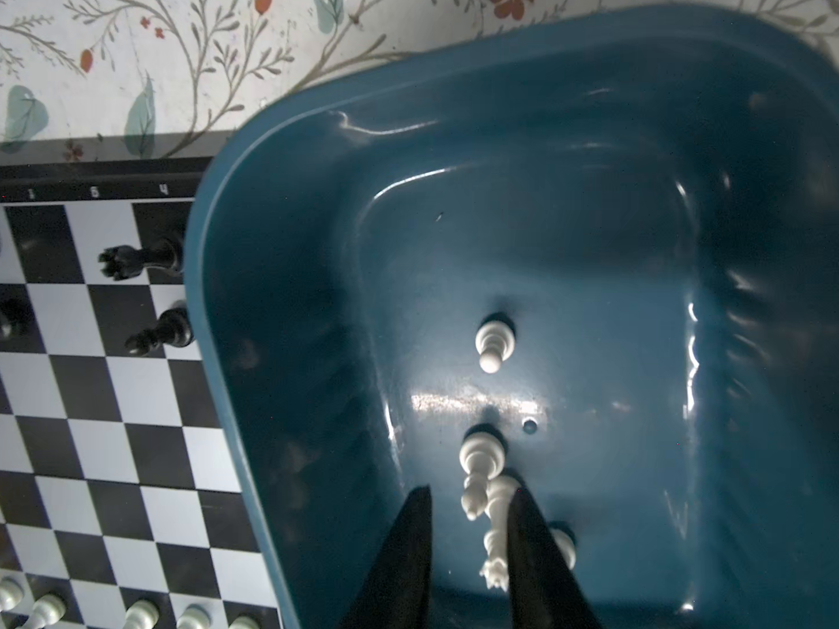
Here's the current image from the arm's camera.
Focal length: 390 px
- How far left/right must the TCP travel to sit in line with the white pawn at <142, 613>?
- Left 17.3 cm.
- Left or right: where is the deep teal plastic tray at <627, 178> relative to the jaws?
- Right.
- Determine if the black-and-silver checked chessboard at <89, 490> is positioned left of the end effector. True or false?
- True.
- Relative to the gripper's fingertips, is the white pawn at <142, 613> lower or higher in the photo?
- Lower.
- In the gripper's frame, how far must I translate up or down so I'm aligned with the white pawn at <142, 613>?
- Down 15.0 cm.
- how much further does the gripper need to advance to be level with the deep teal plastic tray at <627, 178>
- Roughly 7.7 cm.
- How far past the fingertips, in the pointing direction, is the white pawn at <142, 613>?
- Roughly 5.1 cm.
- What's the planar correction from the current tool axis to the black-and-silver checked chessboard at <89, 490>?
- Left 19.3 cm; down 8.8 cm.
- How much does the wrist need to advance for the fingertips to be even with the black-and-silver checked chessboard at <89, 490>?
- Roughly 7.3 cm.
